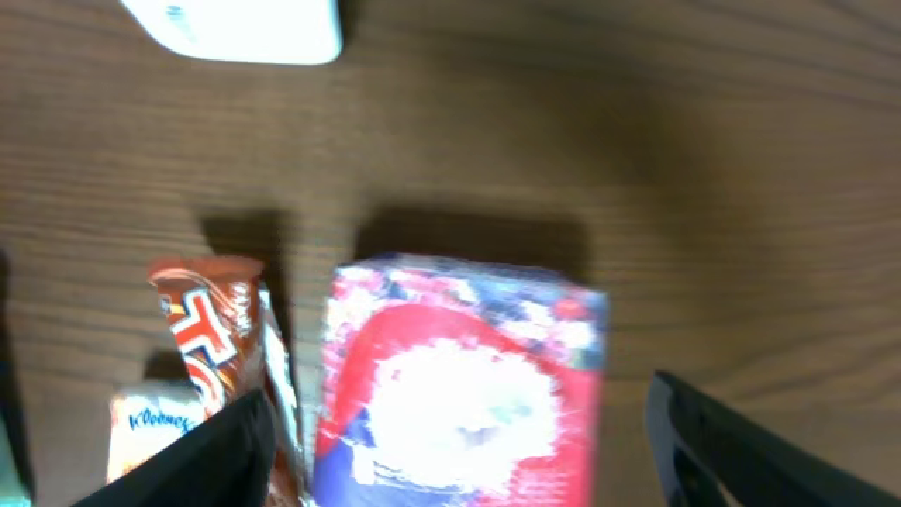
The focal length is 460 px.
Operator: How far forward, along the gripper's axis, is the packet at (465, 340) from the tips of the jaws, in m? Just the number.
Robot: 0.093
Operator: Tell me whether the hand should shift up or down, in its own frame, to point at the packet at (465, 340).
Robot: down
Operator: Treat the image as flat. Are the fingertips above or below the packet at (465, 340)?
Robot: below
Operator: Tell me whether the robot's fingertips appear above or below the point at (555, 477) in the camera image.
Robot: above
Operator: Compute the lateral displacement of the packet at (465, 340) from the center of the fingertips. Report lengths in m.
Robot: 0.008 to the right
